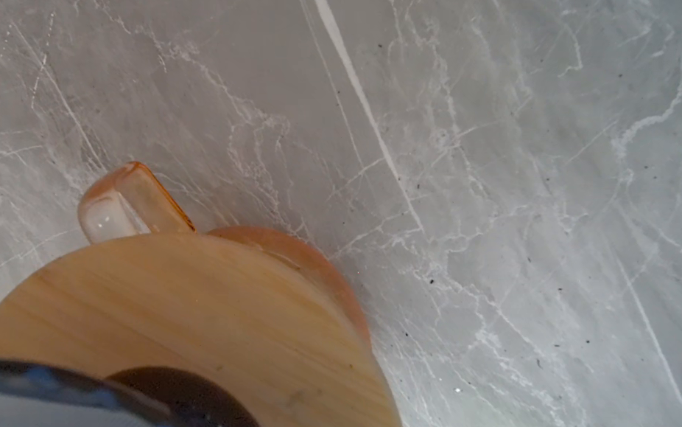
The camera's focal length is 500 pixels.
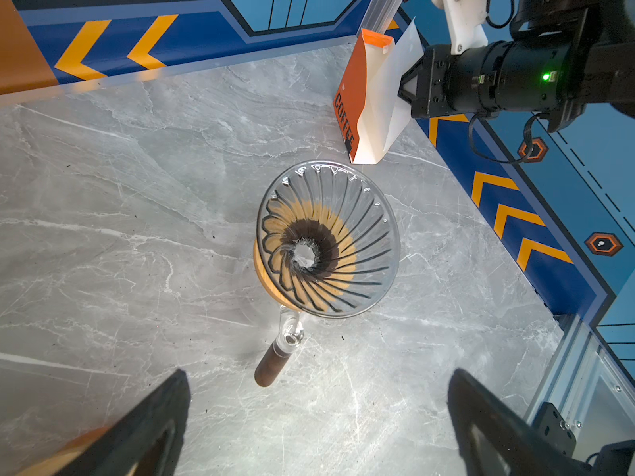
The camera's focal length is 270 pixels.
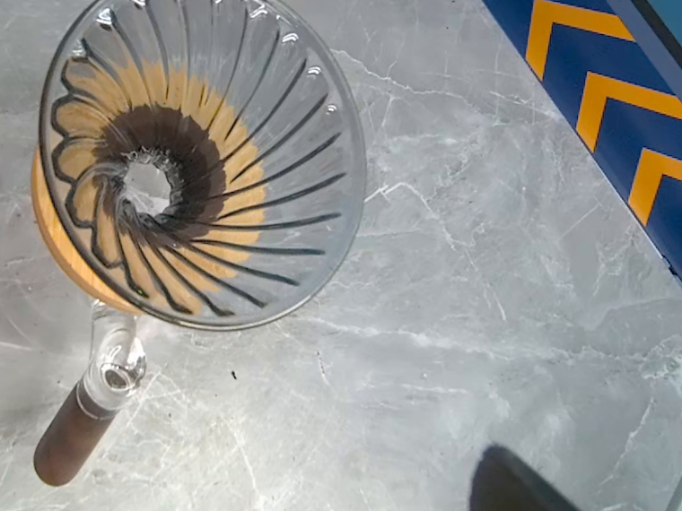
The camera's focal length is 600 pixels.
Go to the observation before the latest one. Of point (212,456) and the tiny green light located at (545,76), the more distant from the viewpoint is point (212,456).
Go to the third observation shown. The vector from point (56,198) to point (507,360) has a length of forty centimetres.
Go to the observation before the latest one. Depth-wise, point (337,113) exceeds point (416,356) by nine centimetres.
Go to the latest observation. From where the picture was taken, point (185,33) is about twenty centimetres away.
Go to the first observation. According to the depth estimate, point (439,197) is twenty-one centimetres from the camera.
